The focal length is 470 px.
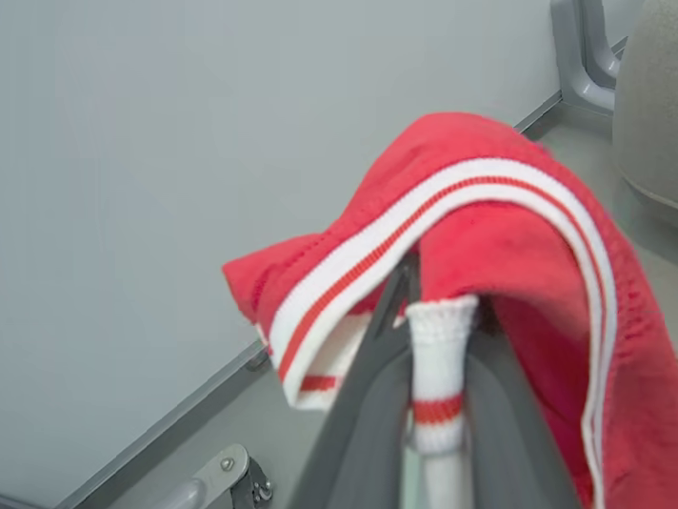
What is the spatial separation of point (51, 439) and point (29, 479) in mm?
59

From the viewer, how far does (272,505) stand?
579 mm

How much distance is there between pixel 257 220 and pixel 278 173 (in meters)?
0.06

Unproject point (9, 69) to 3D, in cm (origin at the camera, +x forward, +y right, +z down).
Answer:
(40.0, -25.8, -14.7)

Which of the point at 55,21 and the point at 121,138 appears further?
the point at 121,138

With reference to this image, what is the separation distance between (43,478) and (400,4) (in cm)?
69.4

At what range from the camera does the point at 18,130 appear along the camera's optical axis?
423mm

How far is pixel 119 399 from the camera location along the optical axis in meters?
0.60

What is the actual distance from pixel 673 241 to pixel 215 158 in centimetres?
58.0

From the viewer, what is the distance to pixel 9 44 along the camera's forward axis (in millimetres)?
392

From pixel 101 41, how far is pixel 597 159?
0.68m

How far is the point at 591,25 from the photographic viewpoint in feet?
2.23

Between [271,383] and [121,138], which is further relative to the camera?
[271,383]

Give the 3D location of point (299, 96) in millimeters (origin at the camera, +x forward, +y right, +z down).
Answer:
(525, -42, -177)

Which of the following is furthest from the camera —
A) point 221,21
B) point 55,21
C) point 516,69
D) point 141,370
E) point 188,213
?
point 516,69

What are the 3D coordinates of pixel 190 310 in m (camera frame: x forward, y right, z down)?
(0.588, -0.171, 0.065)

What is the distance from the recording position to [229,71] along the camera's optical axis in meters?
0.48

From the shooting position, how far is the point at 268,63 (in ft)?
1.62

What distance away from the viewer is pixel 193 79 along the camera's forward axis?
1.533ft

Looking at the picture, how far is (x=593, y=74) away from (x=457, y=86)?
288 mm

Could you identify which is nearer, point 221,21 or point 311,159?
point 221,21

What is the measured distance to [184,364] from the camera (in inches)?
24.42

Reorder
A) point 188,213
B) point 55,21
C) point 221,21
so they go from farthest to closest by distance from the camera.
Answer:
point 188,213 > point 221,21 > point 55,21
